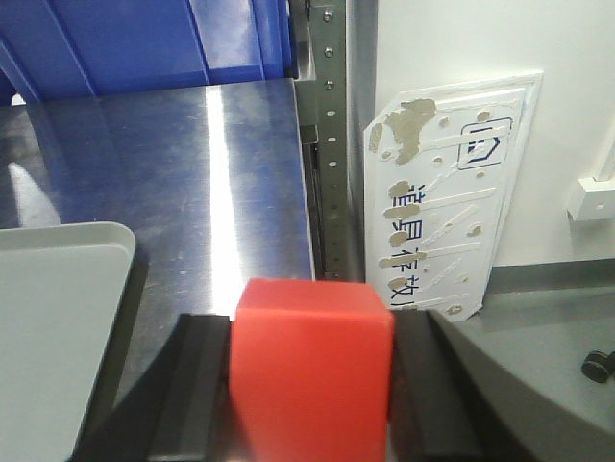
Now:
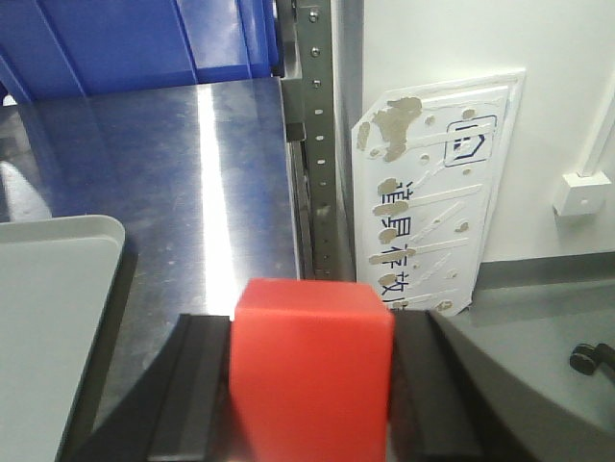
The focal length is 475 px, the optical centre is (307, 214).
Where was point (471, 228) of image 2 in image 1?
[483, 232]
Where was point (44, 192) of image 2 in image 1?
[53, 196]
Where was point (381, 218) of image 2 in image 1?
[392, 220]
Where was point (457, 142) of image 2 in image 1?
[472, 145]
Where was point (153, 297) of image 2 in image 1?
[164, 309]
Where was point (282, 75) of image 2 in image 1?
[295, 76]
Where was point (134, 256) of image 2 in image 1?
[144, 265]
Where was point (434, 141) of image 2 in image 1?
[448, 144]
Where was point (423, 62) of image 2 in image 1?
[438, 63]
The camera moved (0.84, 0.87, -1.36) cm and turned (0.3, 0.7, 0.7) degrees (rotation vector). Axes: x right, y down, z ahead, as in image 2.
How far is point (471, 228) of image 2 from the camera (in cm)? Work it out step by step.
Same point in image 1: (483, 232)
Lens distortion: small
Corrected for the turn = (483, 232) rotated by (-0.3, -0.7, -0.7) degrees = (477, 232)
Shift in x = 477 − 471 = 6 px, too small to triangulate
Estimated depth ≈ 102.6 cm
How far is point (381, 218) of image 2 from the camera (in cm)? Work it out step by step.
Same point in image 1: (392, 220)
Lens distortion: small
Corrected for the turn = (392, 220) rotated by (-0.3, -0.7, -0.7) degrees = (386, 221)
Shift in x = 386 − 381 = 5 px, too small to triangulate
Estimated depth ≈ 96.1 cm
